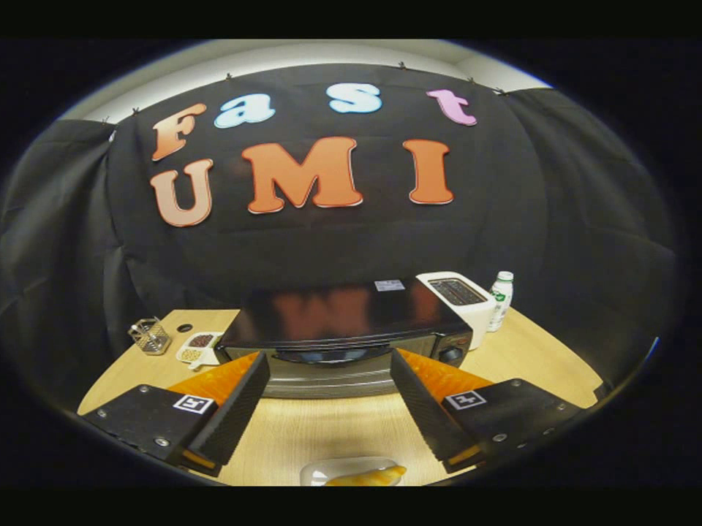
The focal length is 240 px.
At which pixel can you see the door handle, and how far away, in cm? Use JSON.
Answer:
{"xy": [322, 355], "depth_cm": 28.7}

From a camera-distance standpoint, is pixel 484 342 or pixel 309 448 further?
pixel 484 342

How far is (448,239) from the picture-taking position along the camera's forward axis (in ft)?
2.742

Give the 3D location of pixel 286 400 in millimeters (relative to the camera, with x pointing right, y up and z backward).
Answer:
(-117, -301, -370)

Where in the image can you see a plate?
(341, 471)

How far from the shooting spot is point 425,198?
77.6 cm

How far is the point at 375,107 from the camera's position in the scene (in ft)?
2.061

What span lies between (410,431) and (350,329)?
237mm

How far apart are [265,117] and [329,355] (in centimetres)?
81.4

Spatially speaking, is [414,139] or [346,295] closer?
[346,295]

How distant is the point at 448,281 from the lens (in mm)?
586

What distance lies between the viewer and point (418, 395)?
9.3 centimetres

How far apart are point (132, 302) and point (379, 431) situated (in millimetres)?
1139

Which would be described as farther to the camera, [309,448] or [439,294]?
[439,294]

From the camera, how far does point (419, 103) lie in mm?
634

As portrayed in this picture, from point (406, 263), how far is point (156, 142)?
1.162 m

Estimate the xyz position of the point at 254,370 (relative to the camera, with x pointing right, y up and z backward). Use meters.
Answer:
(-0.053, -0.069, -0.112)

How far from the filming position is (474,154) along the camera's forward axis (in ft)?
2.363

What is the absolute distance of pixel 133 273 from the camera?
0.758 metres

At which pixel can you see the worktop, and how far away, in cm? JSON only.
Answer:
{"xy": [322, 432], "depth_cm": 29.6}

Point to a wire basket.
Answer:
(150, 335)

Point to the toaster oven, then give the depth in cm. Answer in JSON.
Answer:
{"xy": [343, 315], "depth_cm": 37.2}
